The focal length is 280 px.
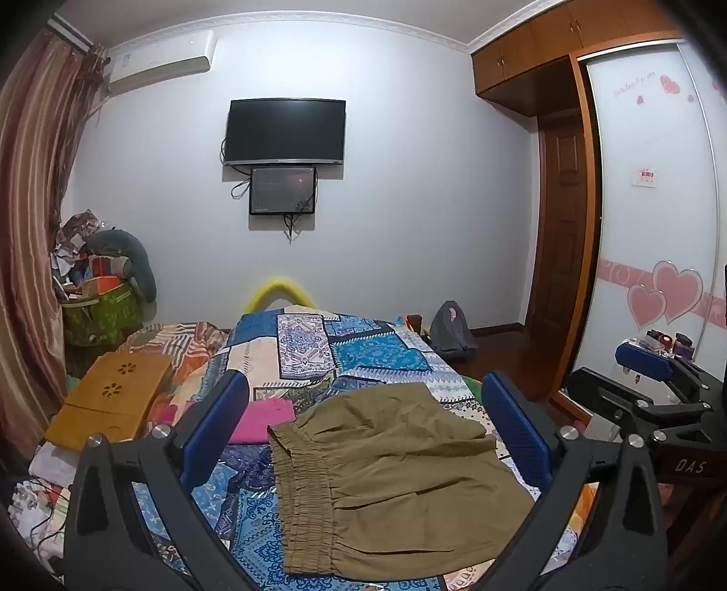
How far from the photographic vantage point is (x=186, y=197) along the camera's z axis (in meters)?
1.40

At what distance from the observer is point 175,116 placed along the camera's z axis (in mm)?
1224

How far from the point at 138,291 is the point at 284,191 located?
3.842ft

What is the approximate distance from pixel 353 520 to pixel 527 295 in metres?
2.52

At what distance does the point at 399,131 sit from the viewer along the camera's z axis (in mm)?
1657

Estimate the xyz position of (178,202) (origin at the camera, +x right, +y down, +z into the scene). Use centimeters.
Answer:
(-115.7, -56.3, 139.7)

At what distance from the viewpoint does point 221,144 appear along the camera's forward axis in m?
1.38

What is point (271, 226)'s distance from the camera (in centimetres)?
160.7

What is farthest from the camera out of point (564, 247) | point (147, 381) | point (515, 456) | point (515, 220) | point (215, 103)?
point (515, 220)

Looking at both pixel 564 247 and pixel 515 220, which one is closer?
pixel 564 247

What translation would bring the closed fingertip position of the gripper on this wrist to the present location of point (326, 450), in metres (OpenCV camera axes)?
(-0.063, 0.222, 0.273)

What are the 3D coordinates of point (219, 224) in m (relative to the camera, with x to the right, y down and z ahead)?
(-0.886, -0.419, 1.513)

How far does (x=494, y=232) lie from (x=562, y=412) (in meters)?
1.45

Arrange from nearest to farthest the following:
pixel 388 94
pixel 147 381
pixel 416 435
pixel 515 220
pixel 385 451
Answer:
pixel 385 451 < pixel 416 435 < pixel 147 381 < pixel 388 94 < pixel 515 220

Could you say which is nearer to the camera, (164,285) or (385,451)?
(385,451)

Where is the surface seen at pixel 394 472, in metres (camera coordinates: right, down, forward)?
(0.043, 0.260, 0.346)

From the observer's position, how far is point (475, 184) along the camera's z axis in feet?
6.25

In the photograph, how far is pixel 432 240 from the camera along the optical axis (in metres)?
1.92

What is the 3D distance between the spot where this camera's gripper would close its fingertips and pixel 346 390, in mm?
519

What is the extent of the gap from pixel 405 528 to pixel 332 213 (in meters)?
1.66

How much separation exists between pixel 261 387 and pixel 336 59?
6.477ft

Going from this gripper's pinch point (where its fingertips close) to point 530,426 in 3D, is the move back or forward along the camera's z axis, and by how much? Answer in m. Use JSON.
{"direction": "back", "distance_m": 0.056}

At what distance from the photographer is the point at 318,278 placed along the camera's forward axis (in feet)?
5.80

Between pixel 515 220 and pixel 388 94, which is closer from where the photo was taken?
pixel 388 94

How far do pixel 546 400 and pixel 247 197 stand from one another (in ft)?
7.16

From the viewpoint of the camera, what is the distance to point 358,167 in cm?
165.4

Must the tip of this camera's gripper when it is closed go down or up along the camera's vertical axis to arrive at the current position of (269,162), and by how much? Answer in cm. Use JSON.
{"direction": "up", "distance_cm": 80.1}
